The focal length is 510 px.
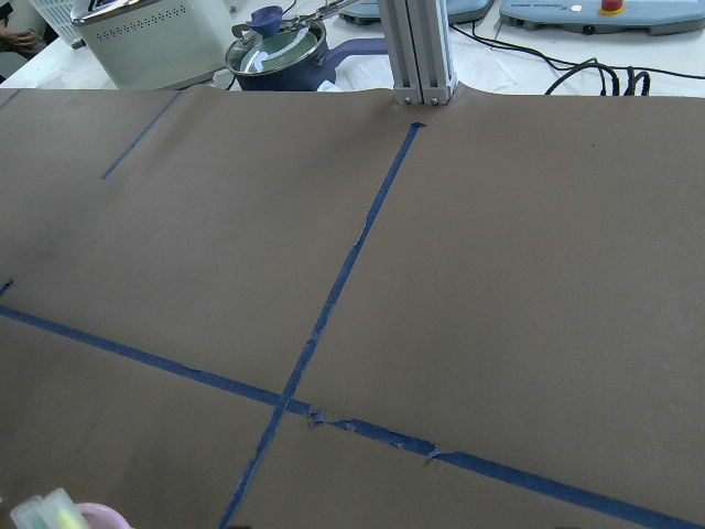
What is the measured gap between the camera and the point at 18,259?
2.030 ft

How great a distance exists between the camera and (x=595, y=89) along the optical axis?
0.648m

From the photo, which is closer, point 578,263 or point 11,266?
point 578,263

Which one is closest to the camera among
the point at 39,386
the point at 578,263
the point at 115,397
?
the point at 578,263

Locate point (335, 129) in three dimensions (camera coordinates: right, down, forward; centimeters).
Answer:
(-2.2, -16.1, 61.5)

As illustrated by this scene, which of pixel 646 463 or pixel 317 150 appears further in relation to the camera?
pixel 317 150

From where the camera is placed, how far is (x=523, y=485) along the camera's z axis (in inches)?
12.78

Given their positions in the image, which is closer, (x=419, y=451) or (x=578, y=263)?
(x=419, y=451)

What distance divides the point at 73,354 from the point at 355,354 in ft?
0.942

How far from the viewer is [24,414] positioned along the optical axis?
1.526 feet

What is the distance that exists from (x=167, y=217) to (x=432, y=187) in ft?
1.007

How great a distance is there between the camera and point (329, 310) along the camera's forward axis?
1.477 feet

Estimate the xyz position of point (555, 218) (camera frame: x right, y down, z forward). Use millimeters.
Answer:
(178, -39, 448)

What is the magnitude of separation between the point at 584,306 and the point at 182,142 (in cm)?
54.0

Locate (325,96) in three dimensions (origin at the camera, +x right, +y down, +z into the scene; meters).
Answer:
(-0.037, -0.217, 0.665)

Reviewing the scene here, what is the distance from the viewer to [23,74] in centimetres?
116.6

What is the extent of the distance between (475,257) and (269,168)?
0.279m

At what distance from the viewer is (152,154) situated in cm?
68.7

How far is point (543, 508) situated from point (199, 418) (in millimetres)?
265

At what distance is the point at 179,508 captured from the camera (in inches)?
14.69

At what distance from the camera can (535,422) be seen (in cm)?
34.7

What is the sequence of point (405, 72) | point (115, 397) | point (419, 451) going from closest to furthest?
point (419, 451) < point (115, 397) < point (405, 72)

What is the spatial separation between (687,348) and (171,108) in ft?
2.308
